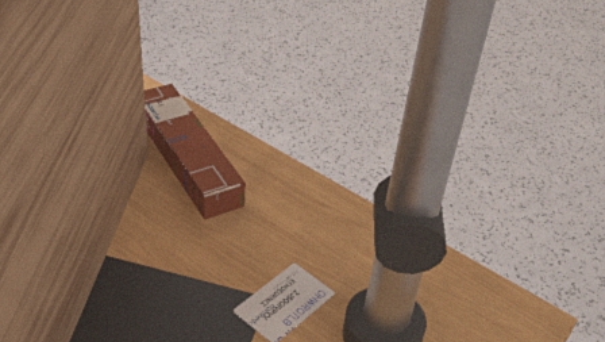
Seen from the camera, the box at (192, 153) lies at a depth of 857 mm.
The camera is separated from the card at (284, 303) by 758 mm.
In this image, the depth of pixel (89, 292) is roughly 750 mm.
From where the picture was taken, pixel (390, 304) is about 674 mm away.
Of the pair pixel (74, 180) and pixel (561, 103), the one farther out is pixel (561, 103).
